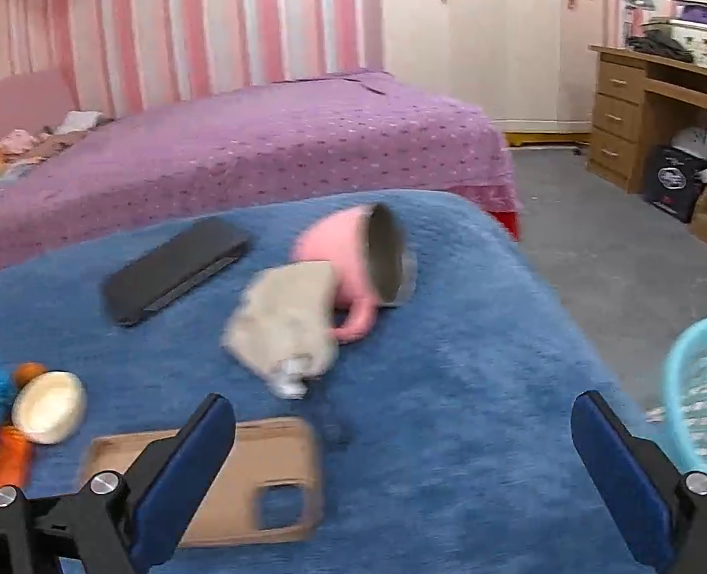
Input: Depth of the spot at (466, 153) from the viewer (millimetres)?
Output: 992 mm or so.
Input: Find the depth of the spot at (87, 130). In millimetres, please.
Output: Around 2087 mm.
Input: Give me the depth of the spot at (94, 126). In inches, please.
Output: 88.9 in, roughly.
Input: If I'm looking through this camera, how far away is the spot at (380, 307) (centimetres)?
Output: Somewhere near 30.5 cm.
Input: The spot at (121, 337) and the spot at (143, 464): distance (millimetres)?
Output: ~289 mm
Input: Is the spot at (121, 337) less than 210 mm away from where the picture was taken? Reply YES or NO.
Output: NO
